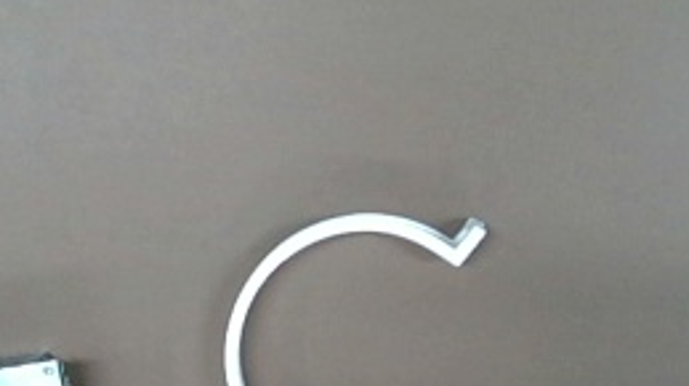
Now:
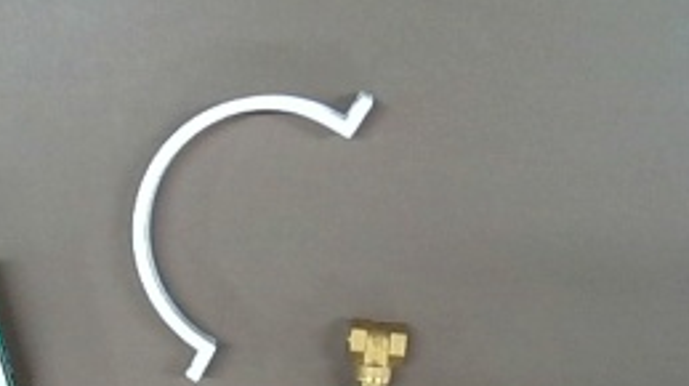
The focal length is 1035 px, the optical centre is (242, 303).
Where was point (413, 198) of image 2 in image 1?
[517, 330]
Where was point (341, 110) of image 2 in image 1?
[450, 235]
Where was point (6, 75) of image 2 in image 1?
[106, 175]
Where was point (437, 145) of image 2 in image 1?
[546, 277]
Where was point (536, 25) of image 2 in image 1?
[658, 163]
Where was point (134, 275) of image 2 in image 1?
out of view
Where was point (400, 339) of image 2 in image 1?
out of view
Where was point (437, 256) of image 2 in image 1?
out of view
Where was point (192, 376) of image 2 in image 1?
out of view
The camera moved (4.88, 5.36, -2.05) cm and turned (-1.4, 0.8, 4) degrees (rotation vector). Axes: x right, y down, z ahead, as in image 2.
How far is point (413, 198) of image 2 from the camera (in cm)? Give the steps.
In image 1: (517, 330)
Lens distortion: small
Without the rotation = (517, 330) rotated by (1.4, -0.8, -4) degrees = (502, 286)
Parallax in x = 502 - 413 = 89 px
Pixels from centre = 502 - 242 = 260 px
Depth = (focal length * move right - pixels from centre * move ahead) / parallax = (1035 * 4.88 - 260 * (-2.05)) / 89 = (5050.8 - (-533)) / 89 = 5583.8 / 89 = 62.7 cm
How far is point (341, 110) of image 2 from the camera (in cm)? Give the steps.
In image 1: (450, 235)
Lens distortion: small
Without the rotation = (450, 235) rotated by (1.4, -0.8, -4) degrees = (429, 196)
Parallax in x = 429 - 341 = 88 px
Pixels from centre = 429 - 242 = 187 px
Depth = (focal length * move right - pixels from centre * move ahead) / parallax = (1035 * 4.88 - 187 * (-2.05)) / 88 = (5050.8 - (-383.35)) / 88 = 5434.15 / 88 = 61.8 cm
